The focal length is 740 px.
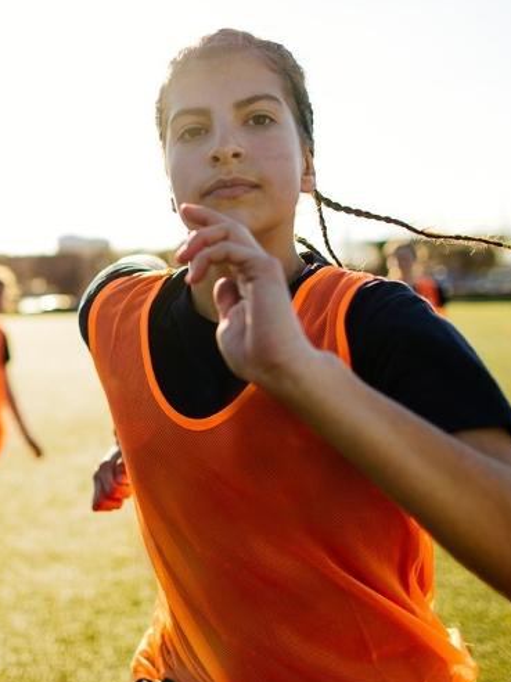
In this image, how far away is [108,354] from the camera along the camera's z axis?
168 cm

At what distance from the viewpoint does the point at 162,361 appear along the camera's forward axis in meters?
1.56

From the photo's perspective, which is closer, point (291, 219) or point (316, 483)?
point (316, 483)

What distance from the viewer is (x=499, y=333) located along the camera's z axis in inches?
958

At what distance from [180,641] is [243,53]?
1.28 meters

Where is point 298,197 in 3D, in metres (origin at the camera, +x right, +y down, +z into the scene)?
(0.09, -0.31, 1.59)

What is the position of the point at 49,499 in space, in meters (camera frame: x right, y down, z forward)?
(-1.97, 1.51, 7.05)

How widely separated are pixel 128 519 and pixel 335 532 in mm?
5398

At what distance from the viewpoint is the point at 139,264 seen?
2.04 meters

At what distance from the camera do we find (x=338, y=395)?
986 millimetres

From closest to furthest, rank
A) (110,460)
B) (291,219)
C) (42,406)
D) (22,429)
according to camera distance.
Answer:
(291,219), (110,460), (22,429), (42,406)

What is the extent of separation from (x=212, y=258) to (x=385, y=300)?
33cm

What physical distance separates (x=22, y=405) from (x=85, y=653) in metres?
9.98

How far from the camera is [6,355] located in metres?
6.17

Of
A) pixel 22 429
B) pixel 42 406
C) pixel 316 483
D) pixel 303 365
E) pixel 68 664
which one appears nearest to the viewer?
pixel 303 365

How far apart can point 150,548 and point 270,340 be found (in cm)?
84

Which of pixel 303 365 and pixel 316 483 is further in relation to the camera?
pixel 316 483

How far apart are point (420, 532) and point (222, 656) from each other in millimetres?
476

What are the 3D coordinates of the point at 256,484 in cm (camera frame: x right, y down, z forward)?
(0, 26, 135)

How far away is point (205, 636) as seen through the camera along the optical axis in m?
1.52

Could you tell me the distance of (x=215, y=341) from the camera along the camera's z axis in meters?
1.54

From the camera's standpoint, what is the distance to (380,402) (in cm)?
100

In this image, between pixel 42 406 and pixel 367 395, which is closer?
pixel 367 395
